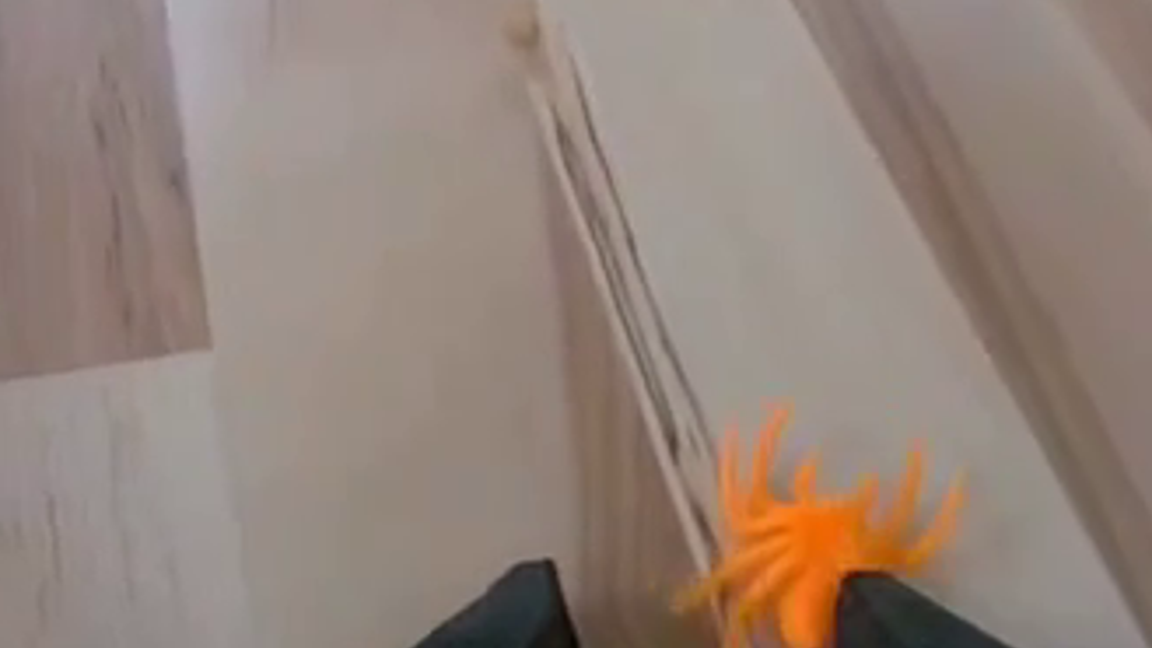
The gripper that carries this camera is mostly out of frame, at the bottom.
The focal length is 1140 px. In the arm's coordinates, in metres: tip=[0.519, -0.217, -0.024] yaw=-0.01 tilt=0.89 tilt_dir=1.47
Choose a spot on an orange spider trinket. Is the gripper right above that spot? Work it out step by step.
Orange spider trinket: pixel (810, 537)
Spot straight below the gripper: (711, 631)
Gap right in the image ≈ 0.006 m
Gap up in the image ≈ 0.003 m
Image right, in the arm's axes = (cos(yaw), sin(yaw)) = (cos(-0.01), sin(-0.01)) = (1.000, -0.010)
Image up, in the arm's axes = (-sin(yaw), cos(yaw)) = (0.010, 1.000)
Move = gap right × image right + gap up × image up = 0.006 × (1.000, -0.010) + 0.003 × (0.010, 1.000) = (0.006, 0.003) m
Target = tip + move = (0.519, -0.217) + (0.006, 0.003) = (0.525, -0.214) m
Length of the move = √(0.006² + 0.003²) = 0.007 m
Lined up (within 0.02 m)? 0.007 < 0.02, so yes
